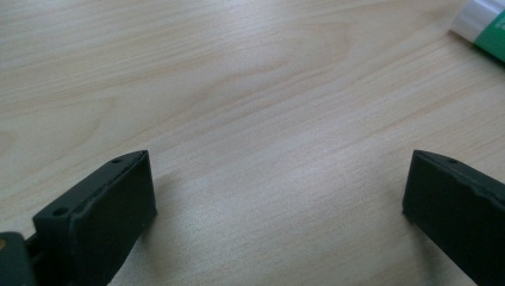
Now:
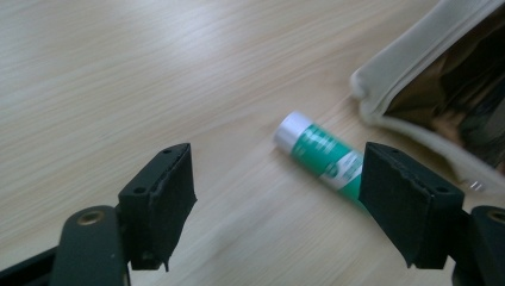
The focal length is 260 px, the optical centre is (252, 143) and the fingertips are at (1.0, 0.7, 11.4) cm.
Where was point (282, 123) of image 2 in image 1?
[472, 2]
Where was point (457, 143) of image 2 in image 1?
out of view
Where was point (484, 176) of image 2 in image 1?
out of view
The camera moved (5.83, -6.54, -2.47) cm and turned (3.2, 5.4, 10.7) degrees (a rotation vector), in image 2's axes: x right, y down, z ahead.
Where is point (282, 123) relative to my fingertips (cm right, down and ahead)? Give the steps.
Same point in image 1: (472, 2)
Lens distortion: small
Without the rotation = (472, 2) rotated by (-3.2, -5.4, -10.7) degrees = (402, -4)
Disparity in y = -4 - 123 = -127 px
Pixels from centre = -4 - 143 = -147 px
Depth = (focal length * move down - pixels from centre * move ahead) / disparity = (260 * (-6.54) - (-147) * (-2.47)) / (-127) = (-1700.4 - 363.09) / (-127) = -2063.49 / (-127) = 16.2 cm
Right of the camera = (x - centre x) * depth / focal length = (282 - 252) * 16.2 / 260 = 1.9 cm
Down from the camera = (y - centre y) * depth / focal length = (123 - 143) * 16.2 / 260 = -1.2 cm
From the fingertips = (right, down, depth) - fingertips = (1.9, -1.2, 16.2) - (1.0, 0.7, 11.4) = (0.9, -1.9, 4.8) cm
Is that point where the fingertips would close? no
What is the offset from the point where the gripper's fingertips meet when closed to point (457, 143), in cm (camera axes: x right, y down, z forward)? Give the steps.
Same point in image 1: out of view, so can't triangulate
Depth ~ 14.0 cm
Right of the camera ~ 11.2 cm
Down from the camera ~ 0.0 cm
From the fingertips = (right, down, depth) - fingertips = (11.2, 0.0, 14.0) - (1.0, 0.7, 11.4) = (10.2, -0.7, 2.6) cm
Is that point where the fingertips would close? no
